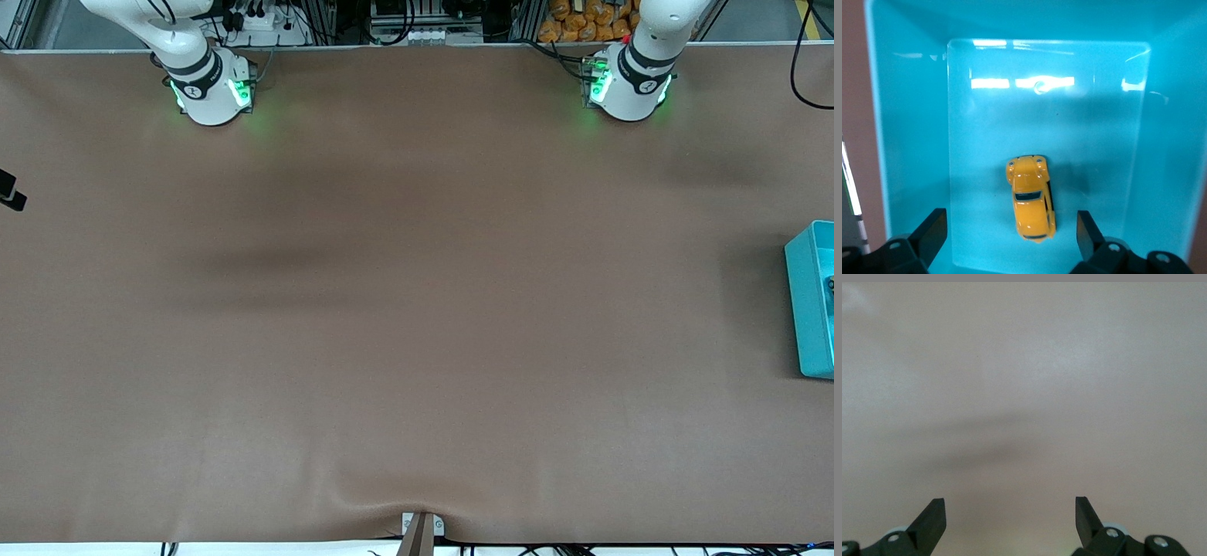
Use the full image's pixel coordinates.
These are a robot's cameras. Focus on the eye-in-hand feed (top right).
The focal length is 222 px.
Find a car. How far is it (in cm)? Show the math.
Location: (1030, 198)
Endpoints: (1023, 155), (1041, 241)
Size in the image = √((1041 − 1023)² + (241 − 155)²) = 88 px
True size ≈ 9.9 cm
Depth = focal length × true size ÷ size in the image = 222 × 9.9 ÷ 88 = 25.0 cm
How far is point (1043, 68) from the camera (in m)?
0.245
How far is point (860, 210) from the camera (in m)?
0.313
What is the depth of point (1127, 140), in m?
0.244
